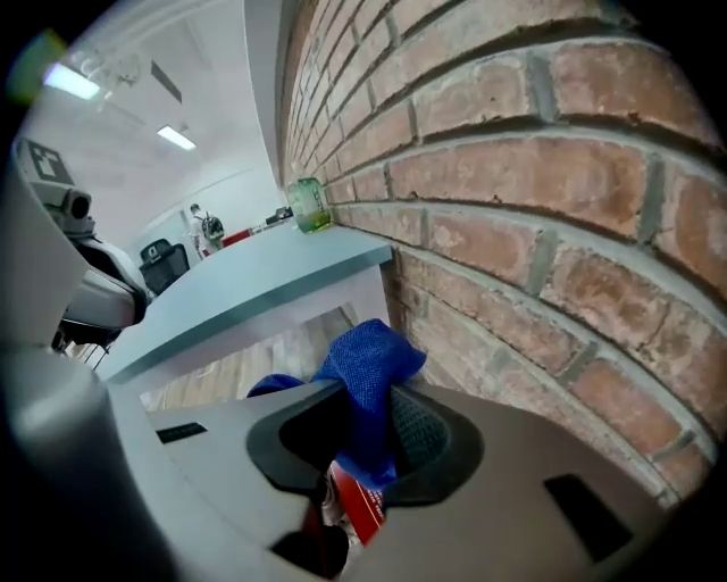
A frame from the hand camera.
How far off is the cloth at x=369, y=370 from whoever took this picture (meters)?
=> 0.096 meters or so.
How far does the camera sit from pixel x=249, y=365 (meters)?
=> 1.079 meters from the camera.
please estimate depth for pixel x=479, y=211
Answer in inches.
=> 4.6 inches, roughly.
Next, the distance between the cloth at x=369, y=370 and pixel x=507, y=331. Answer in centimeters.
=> Somewhere around 13.3 centimeters.
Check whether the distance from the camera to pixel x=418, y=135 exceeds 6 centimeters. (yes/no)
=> Yes
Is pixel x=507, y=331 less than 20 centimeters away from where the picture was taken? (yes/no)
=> Yes
